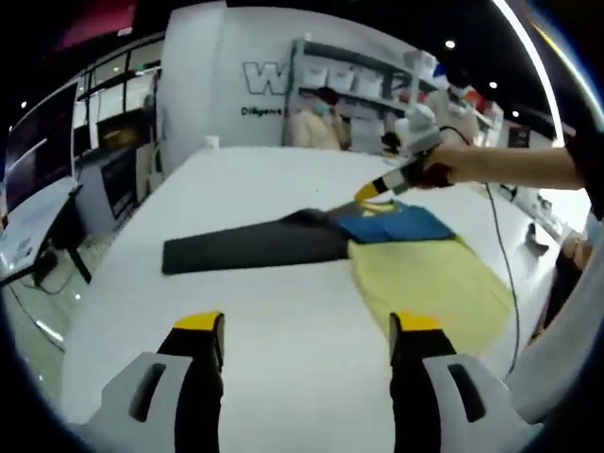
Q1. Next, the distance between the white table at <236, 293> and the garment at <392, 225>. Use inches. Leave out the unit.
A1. 14

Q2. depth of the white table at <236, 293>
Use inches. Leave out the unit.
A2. 10

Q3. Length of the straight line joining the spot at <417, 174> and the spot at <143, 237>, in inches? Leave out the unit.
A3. 20

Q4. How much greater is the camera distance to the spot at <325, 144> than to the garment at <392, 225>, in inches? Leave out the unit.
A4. 47

